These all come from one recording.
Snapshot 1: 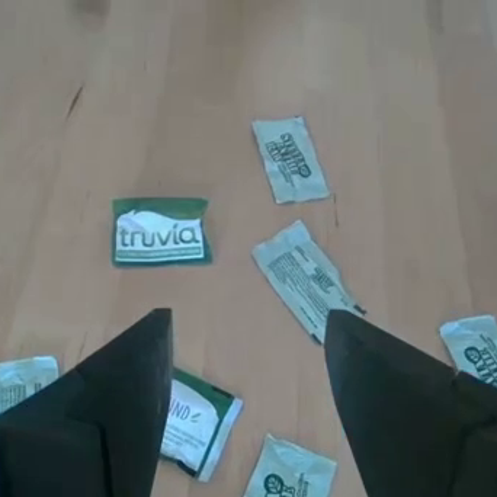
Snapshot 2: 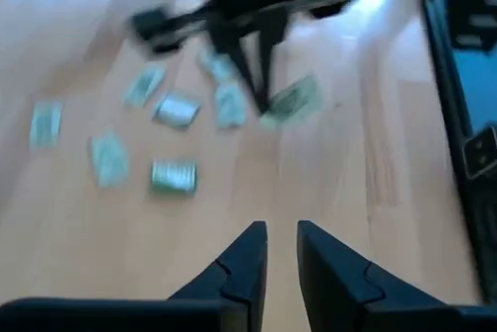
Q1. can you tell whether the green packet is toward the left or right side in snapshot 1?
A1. left

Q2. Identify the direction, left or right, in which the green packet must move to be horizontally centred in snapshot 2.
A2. right

